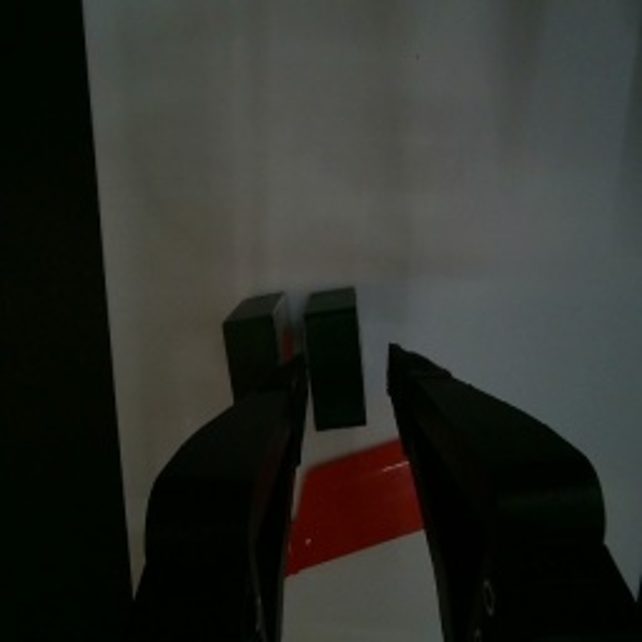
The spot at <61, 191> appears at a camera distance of 176 mm.
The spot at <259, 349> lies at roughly 151 mm from the camera.
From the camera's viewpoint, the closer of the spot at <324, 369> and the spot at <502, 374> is the spot at <324, 369>.
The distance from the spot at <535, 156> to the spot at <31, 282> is 234 mm.
